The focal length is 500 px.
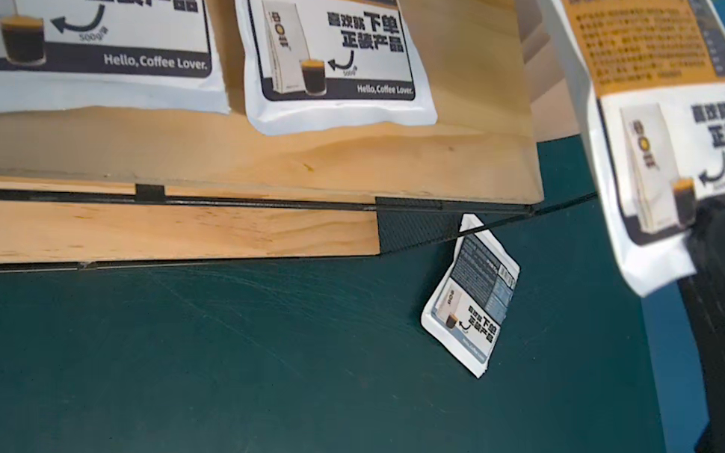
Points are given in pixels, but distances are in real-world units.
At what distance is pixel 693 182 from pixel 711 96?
0.031m

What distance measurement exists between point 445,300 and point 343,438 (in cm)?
14.1

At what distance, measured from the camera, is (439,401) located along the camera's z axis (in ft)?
1.454

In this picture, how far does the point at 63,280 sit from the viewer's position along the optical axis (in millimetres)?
287

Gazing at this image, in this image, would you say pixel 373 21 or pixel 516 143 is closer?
pixel 373 21

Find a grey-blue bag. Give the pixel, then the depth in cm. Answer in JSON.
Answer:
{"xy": [471, 302], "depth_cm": 46.8}

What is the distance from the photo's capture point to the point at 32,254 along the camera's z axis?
0.270 metres

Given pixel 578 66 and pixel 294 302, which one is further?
pixel 294 302

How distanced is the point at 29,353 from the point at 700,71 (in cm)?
33.2

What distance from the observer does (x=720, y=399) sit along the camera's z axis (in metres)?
0.147

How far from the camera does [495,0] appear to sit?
11.57 inches

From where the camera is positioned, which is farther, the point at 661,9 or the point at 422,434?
the point at 422,434

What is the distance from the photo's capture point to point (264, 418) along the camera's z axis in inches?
13.72

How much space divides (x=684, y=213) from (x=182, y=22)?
0.547ft

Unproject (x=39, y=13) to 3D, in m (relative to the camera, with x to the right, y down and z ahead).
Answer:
(-0.096, -0.059, 0.142)

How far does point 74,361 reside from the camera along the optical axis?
28.6 cm

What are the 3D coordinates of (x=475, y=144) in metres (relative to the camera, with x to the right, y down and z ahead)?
(0.059, -0.040, 0.267)

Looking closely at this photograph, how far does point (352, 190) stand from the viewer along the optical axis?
21.9 centimetres

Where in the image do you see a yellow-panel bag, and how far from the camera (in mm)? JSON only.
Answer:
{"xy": [649, 46], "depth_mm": 153}
